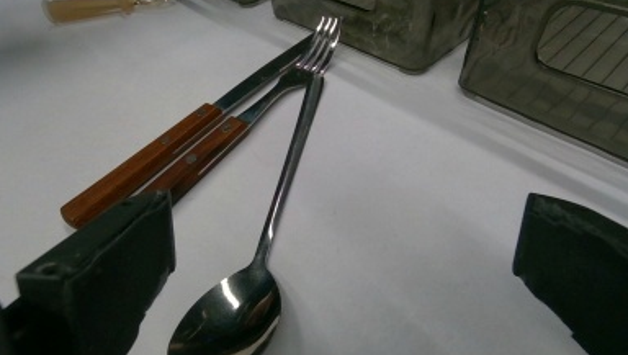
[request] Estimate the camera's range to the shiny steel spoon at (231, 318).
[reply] Maybe 12.0 centimeters.
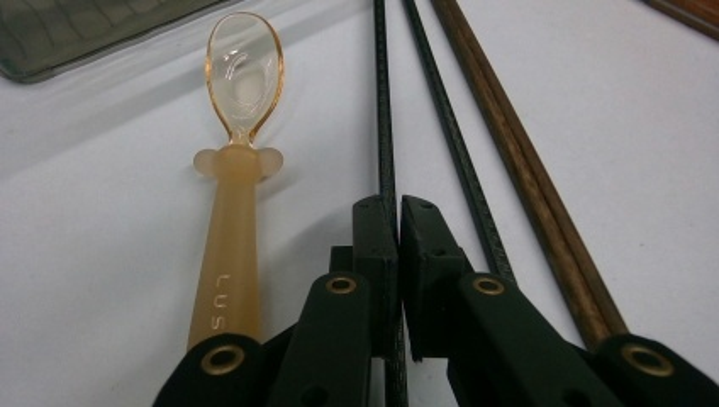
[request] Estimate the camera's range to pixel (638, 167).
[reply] Maybe 14.6 centimeters.
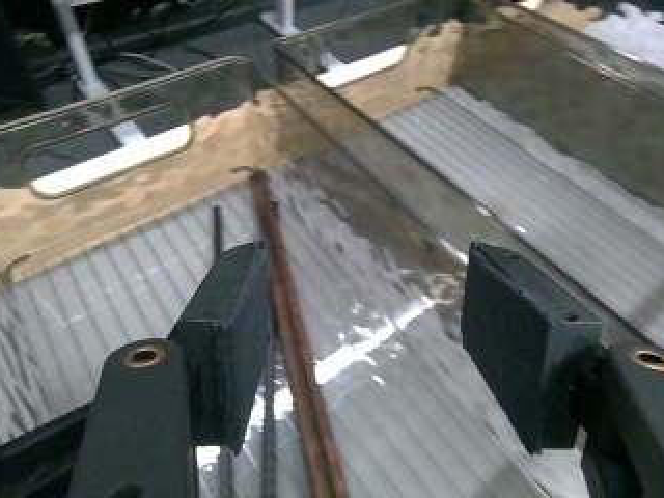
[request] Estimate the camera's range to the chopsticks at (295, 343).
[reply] Maybe 21.5 centimeters.
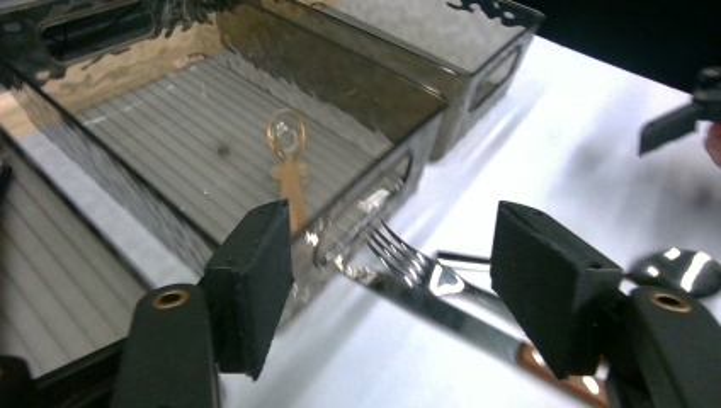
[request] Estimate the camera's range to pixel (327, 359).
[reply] Maybe 19.4 centimeters.
